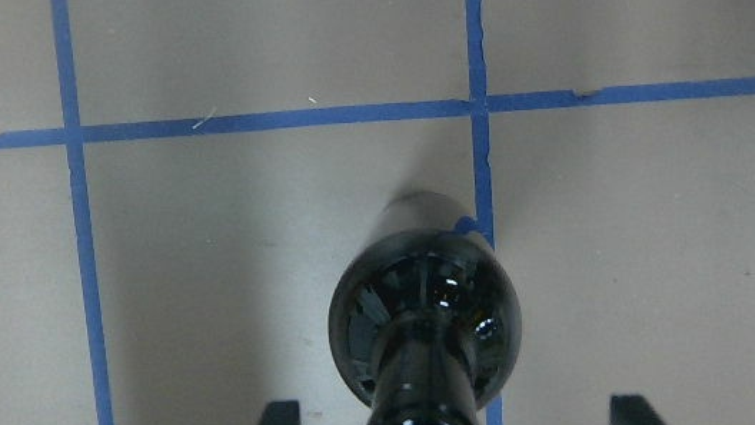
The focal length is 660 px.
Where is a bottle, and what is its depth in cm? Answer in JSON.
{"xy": [423, 324], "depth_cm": 21.3}
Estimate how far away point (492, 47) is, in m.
0.382
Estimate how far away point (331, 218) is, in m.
0.395
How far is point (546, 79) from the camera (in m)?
0.382
